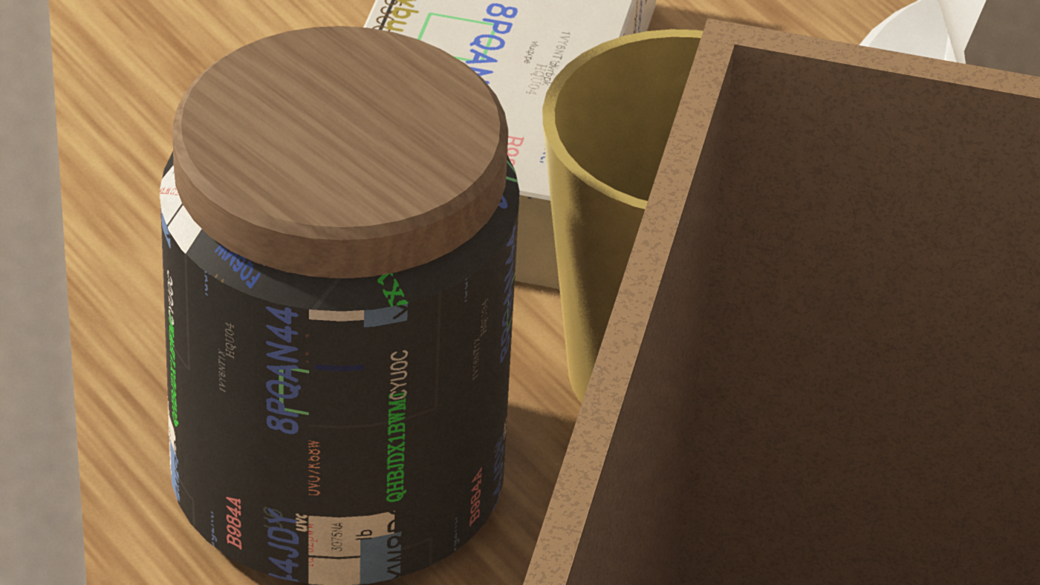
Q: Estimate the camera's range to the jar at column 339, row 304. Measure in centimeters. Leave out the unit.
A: 74.3
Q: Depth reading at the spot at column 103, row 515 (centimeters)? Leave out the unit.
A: 82.4
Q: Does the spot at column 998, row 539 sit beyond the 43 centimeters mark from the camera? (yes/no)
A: Yes.
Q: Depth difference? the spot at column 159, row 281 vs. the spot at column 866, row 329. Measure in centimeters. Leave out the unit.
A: 14.9
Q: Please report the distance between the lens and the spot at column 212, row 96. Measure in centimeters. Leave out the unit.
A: 76.5
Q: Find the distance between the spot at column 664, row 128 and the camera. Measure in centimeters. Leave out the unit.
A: 85.3
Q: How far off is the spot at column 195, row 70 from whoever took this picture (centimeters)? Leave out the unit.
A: 95.6
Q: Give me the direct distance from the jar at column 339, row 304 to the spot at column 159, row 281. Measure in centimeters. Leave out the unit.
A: 15.6
